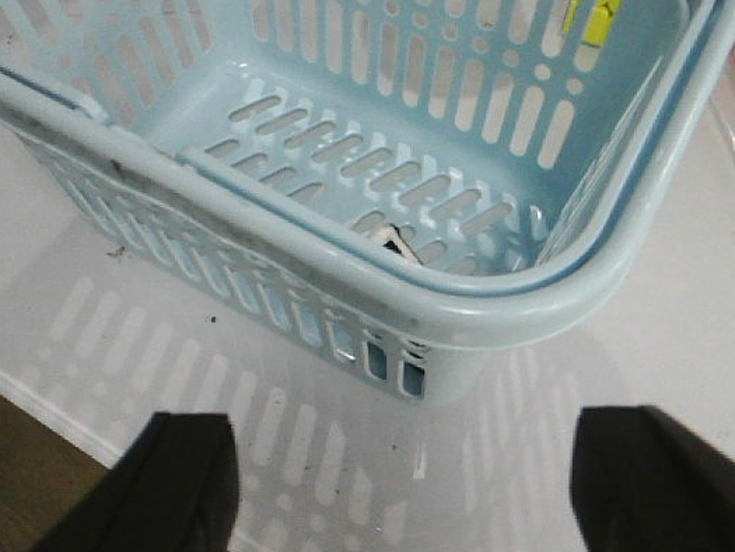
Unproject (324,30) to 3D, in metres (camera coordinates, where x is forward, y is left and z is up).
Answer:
(0.434, 0.027, 0.154)

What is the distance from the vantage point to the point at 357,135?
1.513 ft

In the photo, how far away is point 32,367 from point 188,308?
86 millimetres

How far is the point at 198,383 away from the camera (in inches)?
15.02

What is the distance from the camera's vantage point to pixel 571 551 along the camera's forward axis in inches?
13.41

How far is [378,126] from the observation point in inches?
18.21

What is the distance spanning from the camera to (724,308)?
408mm

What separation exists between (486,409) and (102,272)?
23.7cm

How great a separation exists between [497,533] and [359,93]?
0.931ft

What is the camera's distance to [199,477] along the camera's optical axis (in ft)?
0.309

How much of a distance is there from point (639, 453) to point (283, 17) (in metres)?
0.410

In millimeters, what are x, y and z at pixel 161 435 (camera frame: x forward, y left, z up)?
(104, 31, -24)

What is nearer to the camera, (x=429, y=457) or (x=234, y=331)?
(x=429, y=457)

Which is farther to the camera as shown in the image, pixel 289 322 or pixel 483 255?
pixel 483 255

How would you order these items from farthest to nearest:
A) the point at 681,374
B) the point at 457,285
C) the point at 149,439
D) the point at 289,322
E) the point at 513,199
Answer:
the point at 513,199, the point at 681,374, the point at 289,322, the point at 457,285, the point at 149,439

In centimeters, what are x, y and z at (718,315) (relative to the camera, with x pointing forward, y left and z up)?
(40.5, -20.8, -2.4)

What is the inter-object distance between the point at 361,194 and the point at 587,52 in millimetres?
157

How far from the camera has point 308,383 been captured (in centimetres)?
38.2

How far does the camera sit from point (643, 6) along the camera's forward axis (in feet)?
1.020

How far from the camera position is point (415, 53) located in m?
0.414

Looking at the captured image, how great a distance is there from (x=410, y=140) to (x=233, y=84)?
131mm

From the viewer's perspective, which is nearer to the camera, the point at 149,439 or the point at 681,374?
the point at 149,439

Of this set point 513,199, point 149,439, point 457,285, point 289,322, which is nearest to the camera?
point 149,439
